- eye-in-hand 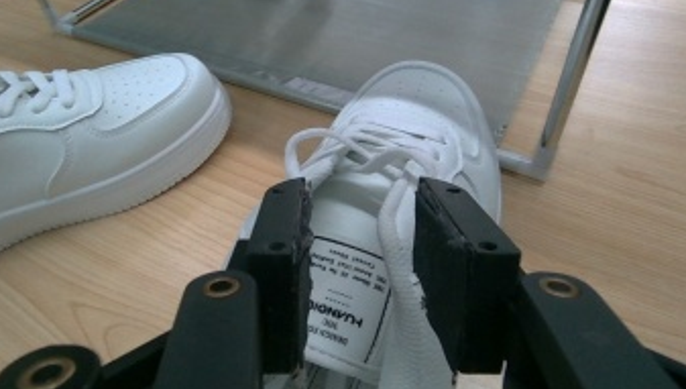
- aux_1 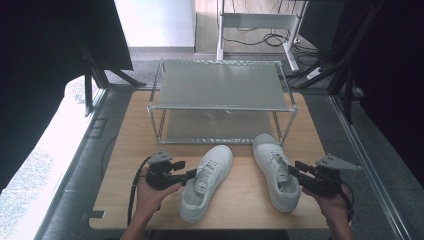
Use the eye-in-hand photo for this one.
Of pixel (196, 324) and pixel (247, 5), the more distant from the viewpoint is pixel (247, 5).
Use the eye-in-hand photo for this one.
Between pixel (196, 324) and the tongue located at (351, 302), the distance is 10.9 centimetres.
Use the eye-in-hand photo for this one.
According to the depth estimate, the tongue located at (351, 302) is 16.5 centimetres from the camera.
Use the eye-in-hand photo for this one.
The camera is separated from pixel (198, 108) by 28.4 centimetres.
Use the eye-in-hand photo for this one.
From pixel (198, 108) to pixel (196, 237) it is 8.4 centimetres.
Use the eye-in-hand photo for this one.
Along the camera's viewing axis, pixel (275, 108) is 34.3 centimetres out.
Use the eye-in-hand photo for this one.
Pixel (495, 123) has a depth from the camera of 31.5 centimetres.
